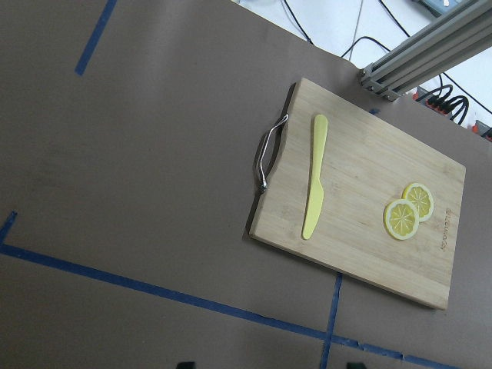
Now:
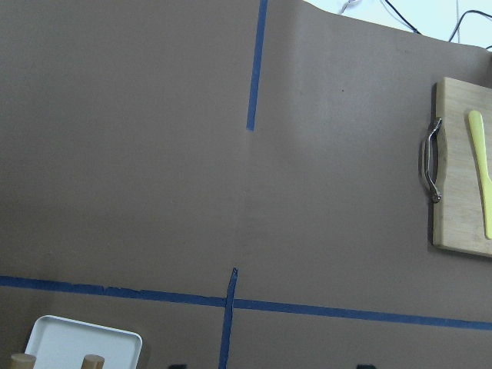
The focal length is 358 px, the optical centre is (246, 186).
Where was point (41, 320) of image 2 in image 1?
out of view
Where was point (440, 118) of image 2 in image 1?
[286, 114]
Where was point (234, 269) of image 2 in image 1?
[13, 212]
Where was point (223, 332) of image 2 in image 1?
out of view
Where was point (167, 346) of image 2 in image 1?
out of view
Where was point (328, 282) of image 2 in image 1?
[122, 248]
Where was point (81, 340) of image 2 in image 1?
out of view
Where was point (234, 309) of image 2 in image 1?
[1, 254]
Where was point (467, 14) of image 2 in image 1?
[363, 39]
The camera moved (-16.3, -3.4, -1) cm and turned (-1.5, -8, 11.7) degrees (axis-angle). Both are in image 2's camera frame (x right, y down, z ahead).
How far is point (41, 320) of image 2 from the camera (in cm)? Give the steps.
In image 1: out of view, so can't triangulate
Depth by eye ≈ 35.6 cm
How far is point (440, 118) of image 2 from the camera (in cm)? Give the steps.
In image 1: (286, 114)
Lens distortion: small
Without the rotation = (286, 114) rotated by (1.5, 8, -11.7) degrees = (321, 90)
Parallax in x = 321 - 440 = -119 px
Pixels from centre = 321 - 246 = 75 px
Depth = (focal length × move right - pixels from centre × move ahead) / parallax = (358 × (-16.3) - 75 × (-1)) / (-119) = (-5835.4 - (-75)) / (-119) = -5760.4 / (-119) = 48.4 cm
